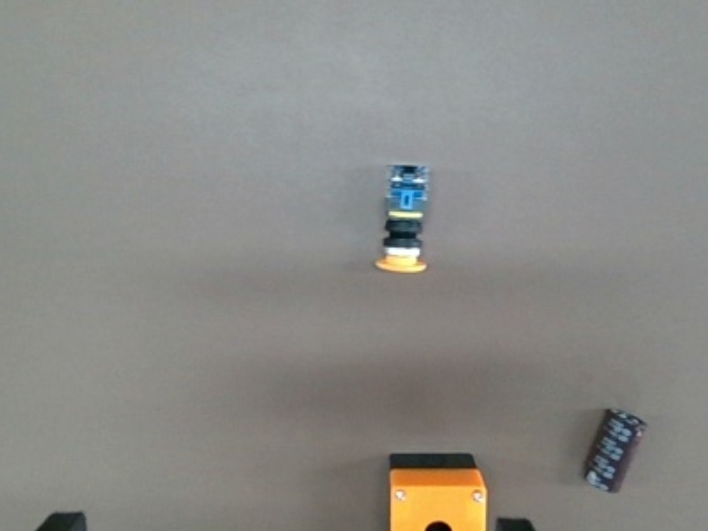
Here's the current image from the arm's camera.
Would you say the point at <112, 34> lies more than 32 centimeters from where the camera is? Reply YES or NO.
YES.
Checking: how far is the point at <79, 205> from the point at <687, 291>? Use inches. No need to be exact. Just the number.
19
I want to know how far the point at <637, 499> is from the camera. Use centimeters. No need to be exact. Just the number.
58
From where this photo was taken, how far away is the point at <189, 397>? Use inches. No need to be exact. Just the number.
23
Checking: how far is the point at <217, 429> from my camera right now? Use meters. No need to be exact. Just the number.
0.58
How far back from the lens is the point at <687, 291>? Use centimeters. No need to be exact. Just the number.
55
